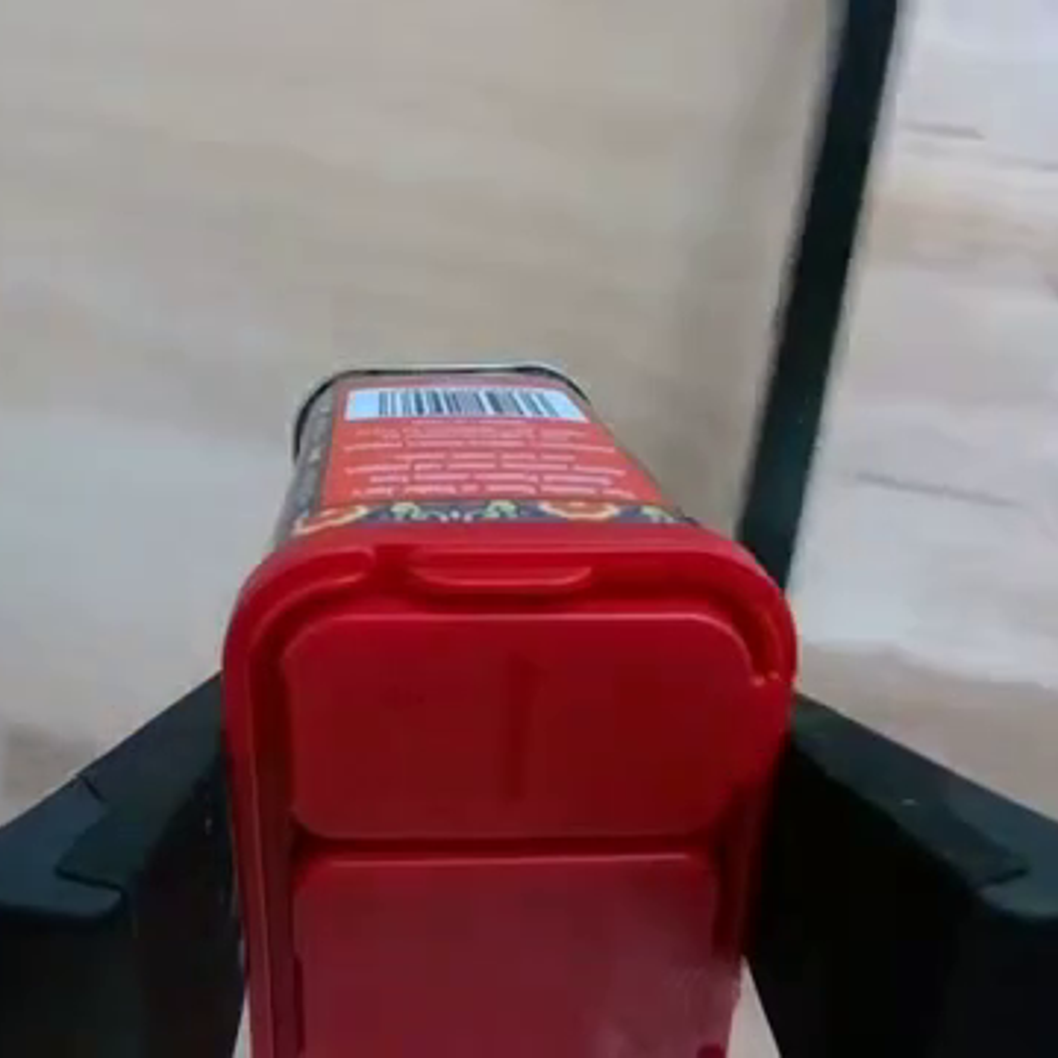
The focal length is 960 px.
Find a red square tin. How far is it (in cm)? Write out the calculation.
Position in the image: (498, 739)
Edge pixels: (224, 711), (789, 711)
Apparent size = 789 - 224 = 565 px
Physical size: about 4.5 cm
Depth = focal length * physical size / apparent size = 960 * 4.5 / 565 = 7.6 cm
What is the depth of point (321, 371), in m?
0.215
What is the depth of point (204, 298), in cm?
22.0
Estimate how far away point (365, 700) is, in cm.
7.3
